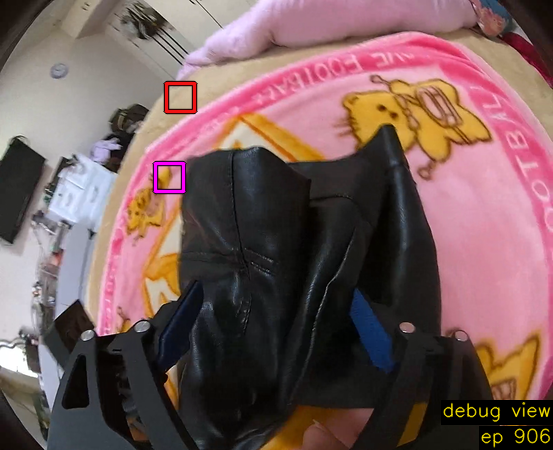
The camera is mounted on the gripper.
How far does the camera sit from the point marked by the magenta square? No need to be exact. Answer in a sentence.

I'd say 445 millimetres.

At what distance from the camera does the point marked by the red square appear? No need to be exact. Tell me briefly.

Around 865 millimetres.

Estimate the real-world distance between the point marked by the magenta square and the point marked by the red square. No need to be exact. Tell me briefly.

About 735 millimetres, straight-line.

